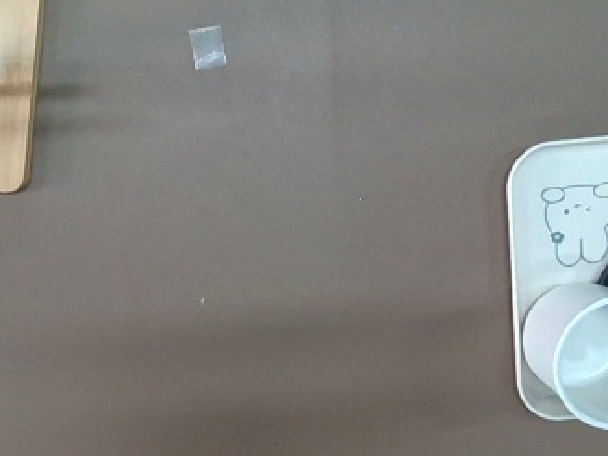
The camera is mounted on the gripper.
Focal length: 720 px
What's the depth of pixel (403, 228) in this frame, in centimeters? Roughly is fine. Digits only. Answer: 56
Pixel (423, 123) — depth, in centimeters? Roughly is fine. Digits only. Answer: 56
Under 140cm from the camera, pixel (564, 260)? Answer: Yep.
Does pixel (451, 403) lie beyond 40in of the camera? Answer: Nope.
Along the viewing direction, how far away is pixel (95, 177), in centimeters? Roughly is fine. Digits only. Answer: 55
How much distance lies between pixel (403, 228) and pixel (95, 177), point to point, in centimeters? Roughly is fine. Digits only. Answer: 24
